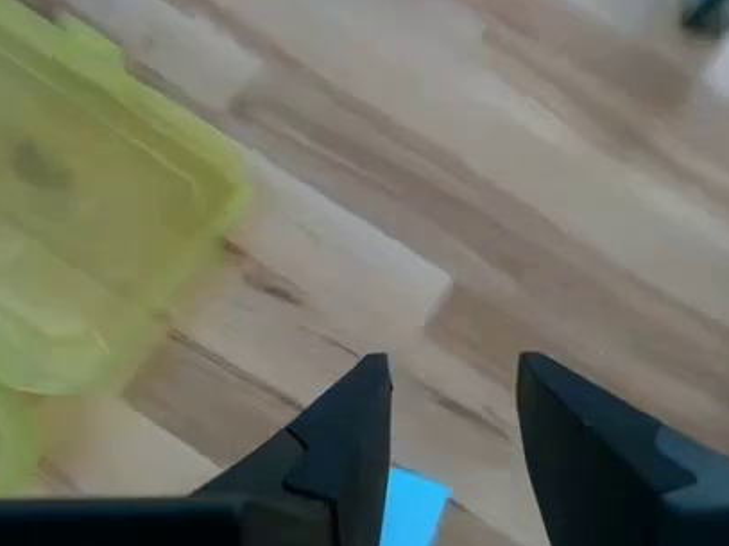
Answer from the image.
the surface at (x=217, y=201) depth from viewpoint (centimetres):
29.4
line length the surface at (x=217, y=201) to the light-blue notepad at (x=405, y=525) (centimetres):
17.7
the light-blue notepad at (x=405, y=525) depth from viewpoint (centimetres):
25.6
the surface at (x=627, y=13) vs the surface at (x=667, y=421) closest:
surface at (x=667, y=421)
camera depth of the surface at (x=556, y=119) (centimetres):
29.6
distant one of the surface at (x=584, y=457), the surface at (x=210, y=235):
surface at (x=210, y=235)
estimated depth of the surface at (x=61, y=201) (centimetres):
29.8
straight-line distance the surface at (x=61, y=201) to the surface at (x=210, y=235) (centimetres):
7.7
